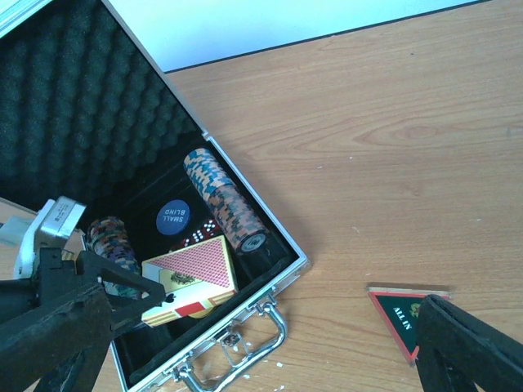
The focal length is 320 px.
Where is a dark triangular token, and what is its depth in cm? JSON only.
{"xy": [396, 304], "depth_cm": 26.8}
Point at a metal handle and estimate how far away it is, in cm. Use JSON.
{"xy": [185, 373], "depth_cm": 28.0}
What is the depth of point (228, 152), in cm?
42.0
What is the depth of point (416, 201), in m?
0.307
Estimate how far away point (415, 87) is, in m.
0.370
